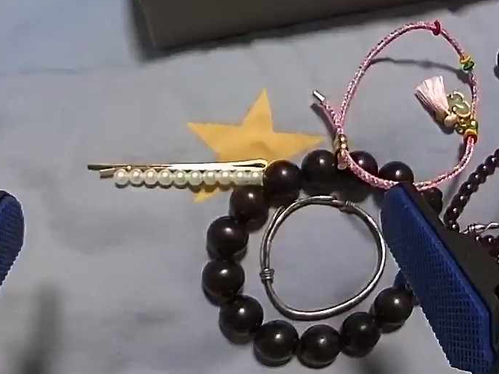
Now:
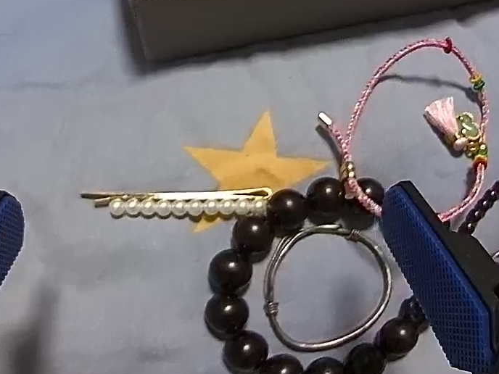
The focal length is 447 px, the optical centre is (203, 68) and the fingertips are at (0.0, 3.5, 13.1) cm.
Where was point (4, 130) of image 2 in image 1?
[18, 109]
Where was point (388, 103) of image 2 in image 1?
[381, 83]
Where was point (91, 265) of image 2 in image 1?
[96, 231]
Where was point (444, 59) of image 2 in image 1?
[434, 42]
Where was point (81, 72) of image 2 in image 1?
[91, 59]
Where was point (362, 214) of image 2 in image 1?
[356, 186]
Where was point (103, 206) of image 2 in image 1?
[108, 177]
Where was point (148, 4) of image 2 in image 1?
out of view
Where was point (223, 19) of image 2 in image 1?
[223, 6]
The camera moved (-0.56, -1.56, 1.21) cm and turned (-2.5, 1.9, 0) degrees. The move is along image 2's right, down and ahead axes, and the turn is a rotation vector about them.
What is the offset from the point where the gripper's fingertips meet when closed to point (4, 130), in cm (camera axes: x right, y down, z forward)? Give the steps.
Match in image 1: (18, 109)
Lens distortion: significant, but it mostly cancels in the depth
With the camera's turn undone = (18, 109) rotated by (2.5, -1.9, 0) degrees = (1, 90)
Disparity in y = 90 - 130 = -40 px
Pixels from centre = 90 - 68 = 22 px
Depth = (focal length * move down - pixels from centre * move ahead) / disparity = (447 * (-1.56) - 22 * 1.21) / (-40) = (-697.32 - 26.62) / (-40) = -723.94 / (-40) = 18.1 cm
Right of the camera: about -8.7 cm
Down from the camera: about 2.7 cm
From the fingertips = (right, down, depth) - fingertips = (-8.7, 2.7, 18.1) - (0.0, 3.5, 13.1) = (-8.7, -0.8, 5.0) cm
If I closed now, would that point be between the fingertips? no
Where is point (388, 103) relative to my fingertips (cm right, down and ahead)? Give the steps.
Match in image 1: (381, 83)
Lens distortion: significant, but it mostly cancels in the depth
With the camera's turn undone = (381, 83) rotated by (2.5, -1.9, 0) degrees = (364, 63)
Disparity in y = 63 - 103 = -40 px
Pixels from centre = 63 - 68 = -5 px
Depth = (focal length * move down - pixels from centre * move ahead) / disparity = (447 * (-1.56) - (-5) * 1.21) / (-40) = (-697.32 - (-6.05)) / (-40) = -691.27 / (-40) = 17.3 cm
Right of the camera: about 7.7 cm
Down from the camera: about 1.4 cm
From the fingertips = (right, down, depth) - fingertips = (7.7, 1.4, 17.3) - (0.0, 3.5, 13.1) = (7.7, -2.1, 4.2) cm
If I closed now, would that point be between the fingertips? no
